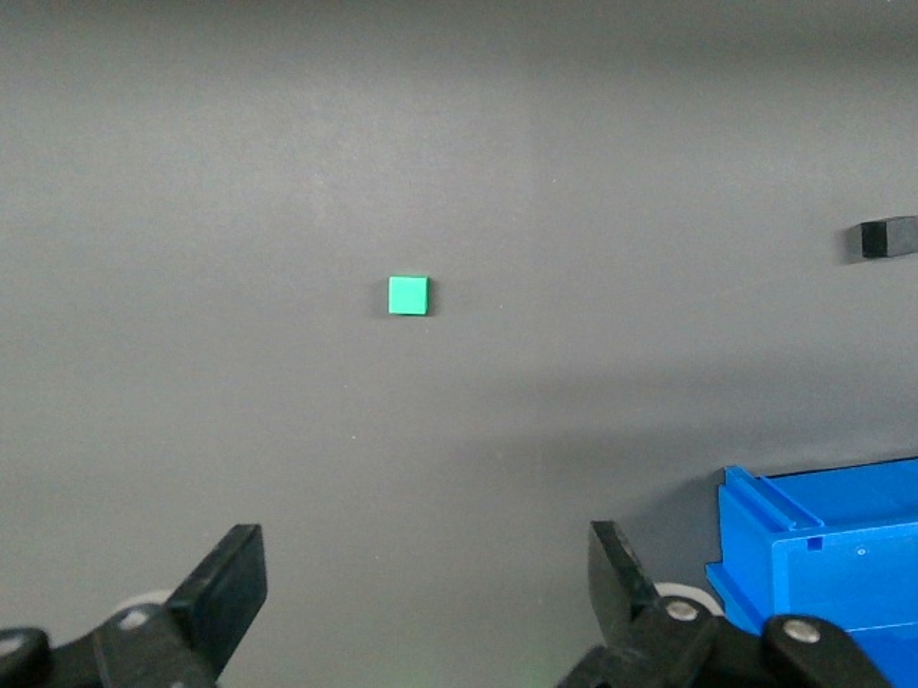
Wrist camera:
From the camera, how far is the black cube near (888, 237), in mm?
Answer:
531 mm or so.
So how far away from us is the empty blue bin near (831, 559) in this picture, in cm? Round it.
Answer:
It's roughly 62 cm from the lens.
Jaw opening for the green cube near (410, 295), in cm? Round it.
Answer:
About 4 cm across.
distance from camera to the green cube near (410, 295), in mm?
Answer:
Around 541 mm.
